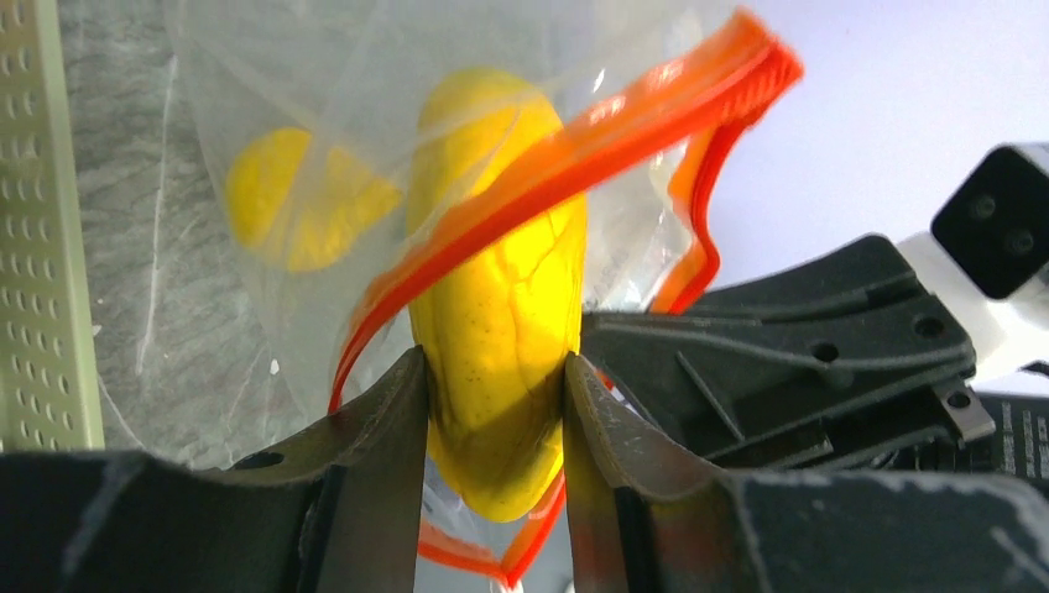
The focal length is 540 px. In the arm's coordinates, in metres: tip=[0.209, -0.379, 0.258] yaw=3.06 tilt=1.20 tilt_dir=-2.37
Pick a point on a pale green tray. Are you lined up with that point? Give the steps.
Pale green tray: pixel (48, 376)
Where the gripper would land if lowered straight down: (106, 303)
Offset right in the picture ≈ -0.041 m
Offset up in the picture ≈ -0.020 m
Picture right, in the arm's axes = (cos(yaw), sin(yaw)) = (cos(3.06), sin(3.06)) = (-0.997, 0.082)
Picture up, in the arm's axes = (-sin(yaw), cos(yaw)) = (-0.082, -0.997)
Move = offset right × picture right + offset up × picture up = -0.041 × (-0.997, 0.082) + (-0.020) × (-0.082, -0.997) = (0.043, 0.017) m
New position = tip + move = (0.209, -0.379) + (0.043, 0.017) = (0.252, -0.362) m
Length of the move = √(0.043² + 0.017²) = 0.046 m
Lined up (within 0.02 m)? 0.046 ≥ 0.02, so no
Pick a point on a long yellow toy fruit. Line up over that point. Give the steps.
Long yellow toy fruit: pixel (496, 315)
Where the gripper would land if lowered straight down: (106, 303)
Offset right in the picture ≈ -0.021 m (as if seen from straight overhead; perspective puts the point's pixel right of the landing spot)
Offset up in the picture ≈ 0.017 m (as if seen from straight overhead; perspective puts the point's pixel below the landing spot)
Picture right, in the arm's axes = (cos(yaw), sin(yaw)) = (cos(3.06), sin(3.06)) = (-0.997, 0.082)
Picture up, in the arm's axes = (-sin(yaw), cos(yaw)) = (-0.082, -0.997)
Move = offset right × picture right + offset up × picture up = -0.021 × (-0.997, 0.082) + 0.017 × (-0.082, -0.997) = (0.020, -0.019) m
New position = tip + move = (0.209, -0.379) + (0.020, -0.019) = (0.229, -0.398) m
Length of the move = √(0.020² + (-0.019)²) = 0.028 m
Lined up before moving (within 0.02 m)? 0.028 ≥ 0.02, so no
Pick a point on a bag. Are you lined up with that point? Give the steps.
Bag: pixel (679, 110)
Where the gripper would land if lowered straight down: (106, 303)
Offset right in the picture ≈ -0.004 m
Offset up in the picture ≈ 0.063 m
Picture right, in the arm's axes = (cos(yaw), sin(yaw)) = (cos(3.06), sin(3.06)) = (-0.997, 0.082)
Picture up, in the arm's axes = (-sin(yaw), cos(yaw)) = (-0.082, -0.997)
Move = offset right × picture right + offset up × picture up = -0.004 × (-0.997, 0.082) + 0.063 × (-0.082, -0.997) = (-0.001, -0.063) m
New position = tip + move = (0.209, -0.379) + (-0.001, -0.063) = (0.208, -0.442) m
Length of the move = √((-0.001)² + (-0.063)²) = 0.063 m
Lined up (within 0.02 m)? 0.063 ≥ 0.02, so no
